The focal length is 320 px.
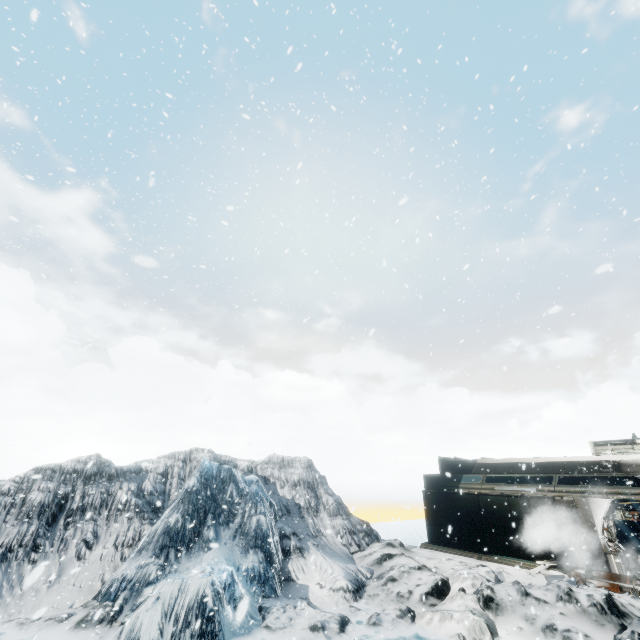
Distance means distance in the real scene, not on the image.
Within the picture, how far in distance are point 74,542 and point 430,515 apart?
1814 centimetres

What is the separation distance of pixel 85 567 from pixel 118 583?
9.72 ft

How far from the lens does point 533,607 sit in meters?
10.6

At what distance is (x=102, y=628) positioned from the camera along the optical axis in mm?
9953

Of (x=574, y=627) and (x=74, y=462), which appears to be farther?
(x=74, y=462)

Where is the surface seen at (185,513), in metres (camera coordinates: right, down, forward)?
(-6.27, 9.02, 14.92)

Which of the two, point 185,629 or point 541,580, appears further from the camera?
point 541,580

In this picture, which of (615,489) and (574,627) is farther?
(615,489)

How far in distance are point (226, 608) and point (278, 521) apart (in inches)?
282

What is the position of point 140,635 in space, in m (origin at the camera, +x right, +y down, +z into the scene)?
(-5.10, 8.96, 9.09)

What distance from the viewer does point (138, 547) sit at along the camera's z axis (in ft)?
45.4

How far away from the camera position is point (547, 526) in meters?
14.6

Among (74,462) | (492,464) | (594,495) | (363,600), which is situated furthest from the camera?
(492,464)

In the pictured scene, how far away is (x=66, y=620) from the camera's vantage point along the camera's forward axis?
10.4 meters

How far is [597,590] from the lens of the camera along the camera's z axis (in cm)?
1086

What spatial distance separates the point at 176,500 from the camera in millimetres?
16047

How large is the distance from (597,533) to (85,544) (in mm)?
21467

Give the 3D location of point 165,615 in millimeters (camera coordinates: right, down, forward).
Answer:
(-4636, 8866, 9602)

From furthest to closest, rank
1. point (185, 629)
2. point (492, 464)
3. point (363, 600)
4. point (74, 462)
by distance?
point (492, 464)
point (74, 462)
point (363, 600)
point (185, 629)

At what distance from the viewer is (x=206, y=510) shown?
51.3 feet

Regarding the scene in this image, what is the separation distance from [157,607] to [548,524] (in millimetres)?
16084

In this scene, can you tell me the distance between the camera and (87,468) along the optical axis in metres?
16.5

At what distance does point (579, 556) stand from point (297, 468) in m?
14.7
